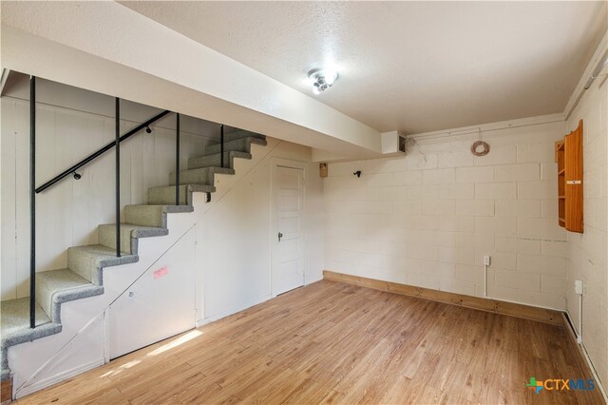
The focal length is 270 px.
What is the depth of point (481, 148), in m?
3.488
